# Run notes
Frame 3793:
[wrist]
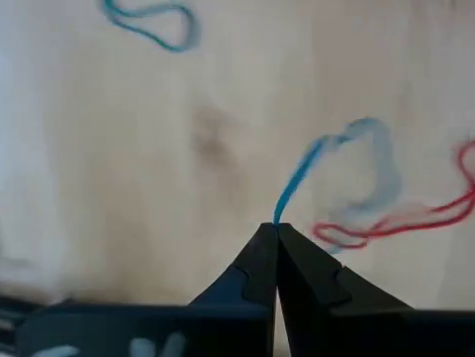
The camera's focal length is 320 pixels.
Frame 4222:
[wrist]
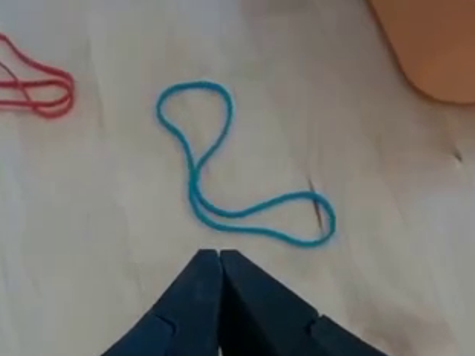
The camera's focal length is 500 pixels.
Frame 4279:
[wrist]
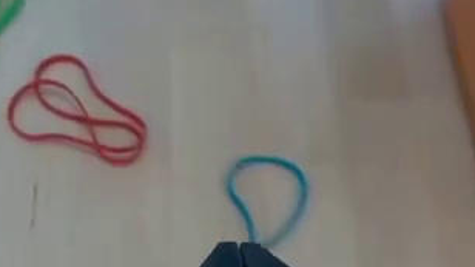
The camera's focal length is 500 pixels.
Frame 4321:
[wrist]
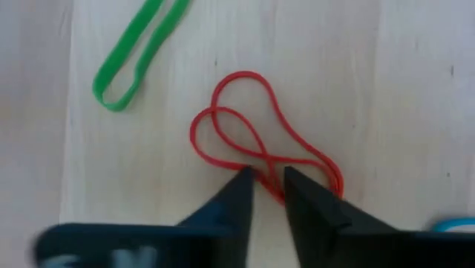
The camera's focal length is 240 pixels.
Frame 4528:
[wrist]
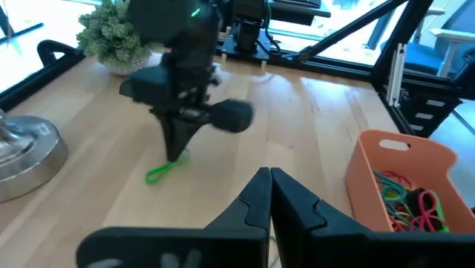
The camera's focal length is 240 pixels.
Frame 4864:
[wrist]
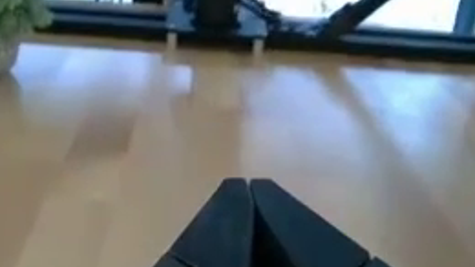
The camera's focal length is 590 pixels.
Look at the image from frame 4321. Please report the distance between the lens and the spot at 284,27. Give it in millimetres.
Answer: 105 millimetres
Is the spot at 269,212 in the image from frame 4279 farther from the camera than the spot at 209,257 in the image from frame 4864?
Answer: Yes
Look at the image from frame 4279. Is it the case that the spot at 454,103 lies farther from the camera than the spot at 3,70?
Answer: Yes
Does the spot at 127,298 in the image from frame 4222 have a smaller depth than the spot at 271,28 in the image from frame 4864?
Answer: Yes
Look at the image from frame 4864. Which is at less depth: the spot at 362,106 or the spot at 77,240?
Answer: The spot at 77,240
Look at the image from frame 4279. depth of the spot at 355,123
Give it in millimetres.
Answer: 290 millimetres
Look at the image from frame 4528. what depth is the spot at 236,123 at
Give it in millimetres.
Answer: 287 millimetres
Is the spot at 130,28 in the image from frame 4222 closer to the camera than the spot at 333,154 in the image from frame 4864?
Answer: Yes
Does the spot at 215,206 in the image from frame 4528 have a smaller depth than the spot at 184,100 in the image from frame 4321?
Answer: No
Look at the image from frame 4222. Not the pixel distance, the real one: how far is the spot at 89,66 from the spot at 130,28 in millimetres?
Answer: 36 millimetres
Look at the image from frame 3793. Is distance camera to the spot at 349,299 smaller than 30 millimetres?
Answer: No
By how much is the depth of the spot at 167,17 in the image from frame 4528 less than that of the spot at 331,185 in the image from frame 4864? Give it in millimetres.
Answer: 247 millimetres
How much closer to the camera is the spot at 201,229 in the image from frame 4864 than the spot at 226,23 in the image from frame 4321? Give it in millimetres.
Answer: 23 millimetres
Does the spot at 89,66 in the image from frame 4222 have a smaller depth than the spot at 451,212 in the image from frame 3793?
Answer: No
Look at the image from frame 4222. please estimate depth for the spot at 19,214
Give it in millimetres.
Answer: 233 millimetres
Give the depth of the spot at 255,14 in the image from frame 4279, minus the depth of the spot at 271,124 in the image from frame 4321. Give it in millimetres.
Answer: 206 millimetres
